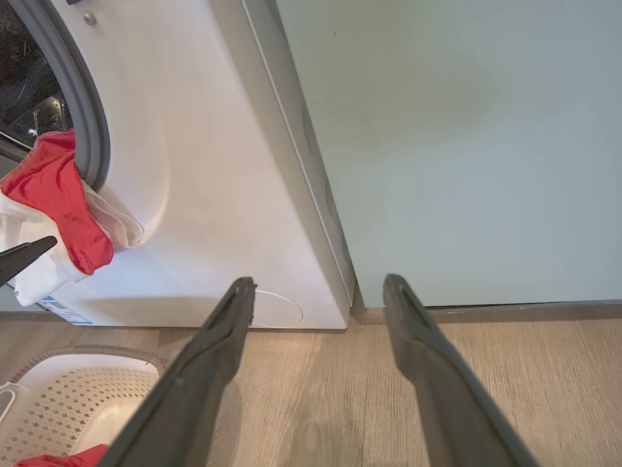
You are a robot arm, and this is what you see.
[request] Which is closer: the pale green cabinet @ 517,143, the washing machine @ 192,163?
[reply] The pale green cabinet.
[request] Give me the range from the camera to the spot at 269,131.
[reply] 9.6 in.
[request] What is the distance between the camera and the spot at 564,349?
[reply] 15.8 in.
[request] Would you say the spot at 530,204 or the spot at 552,281 is farther from the camera?
[reply] The spot at 552,281.
[request] Which one is closer to the lens, the spot at 433,104 or the spot at 140,198, in this image?
[reply] The spot at 433,104.
[request] I want to know how far the spot at 611,379 is from the camera.
[reply] 14.4 in.
